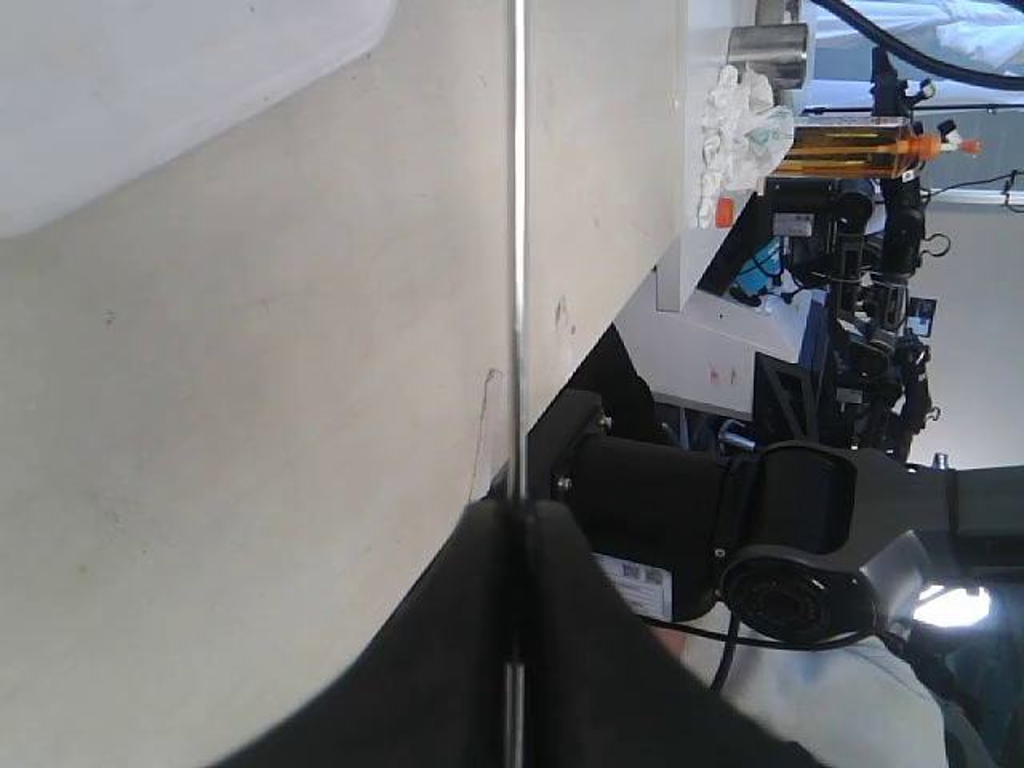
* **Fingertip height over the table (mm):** 123
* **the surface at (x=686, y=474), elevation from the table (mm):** 89
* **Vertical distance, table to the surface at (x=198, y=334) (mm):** 0
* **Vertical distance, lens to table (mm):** 167
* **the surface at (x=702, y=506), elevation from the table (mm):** 100
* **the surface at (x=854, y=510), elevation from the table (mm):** 172
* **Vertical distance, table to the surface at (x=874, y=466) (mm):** 180
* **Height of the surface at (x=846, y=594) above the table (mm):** 172
